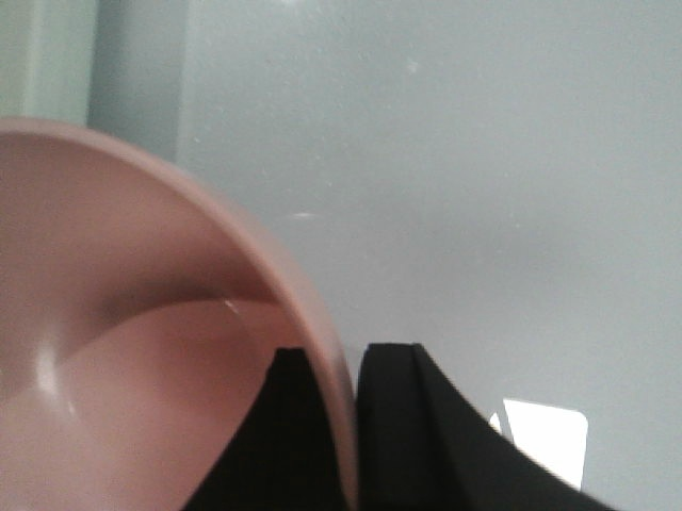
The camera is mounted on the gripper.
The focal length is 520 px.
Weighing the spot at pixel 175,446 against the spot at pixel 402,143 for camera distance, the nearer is the spot at pixel 175,446.
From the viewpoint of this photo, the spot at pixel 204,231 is 141 mm away.
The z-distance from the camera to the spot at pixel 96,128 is 231 mm.
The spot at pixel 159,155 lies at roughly 225 mm from the camera.
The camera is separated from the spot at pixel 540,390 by 196 mm.
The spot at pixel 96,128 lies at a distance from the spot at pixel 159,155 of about 33 mm.
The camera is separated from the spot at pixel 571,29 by 200 mm.
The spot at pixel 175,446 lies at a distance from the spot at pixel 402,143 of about 134 mm.
